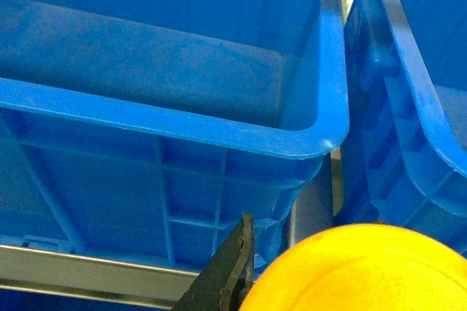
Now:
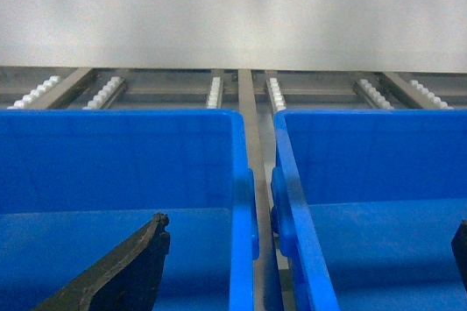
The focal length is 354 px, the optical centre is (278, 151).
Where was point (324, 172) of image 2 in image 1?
hidden
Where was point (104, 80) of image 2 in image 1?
out of view
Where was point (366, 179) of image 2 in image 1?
[441, 55]
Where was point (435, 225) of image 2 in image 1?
out of view
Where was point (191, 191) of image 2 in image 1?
[244, 21]
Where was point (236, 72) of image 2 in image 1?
out of view
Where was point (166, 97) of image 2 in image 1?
out of view
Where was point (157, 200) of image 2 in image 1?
[203, 23]
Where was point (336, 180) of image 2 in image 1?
hidden
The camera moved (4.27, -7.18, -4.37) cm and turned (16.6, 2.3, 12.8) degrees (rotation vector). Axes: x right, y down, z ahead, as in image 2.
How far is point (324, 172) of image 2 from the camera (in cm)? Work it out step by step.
Same point in image 1: hidden, so can't triangulate
Depth by eye ≈ 50.8 cm
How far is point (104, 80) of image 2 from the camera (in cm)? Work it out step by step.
Same point in image 1: out of view, so can't triangulate
Depth by eye ≈ 102.0 cm
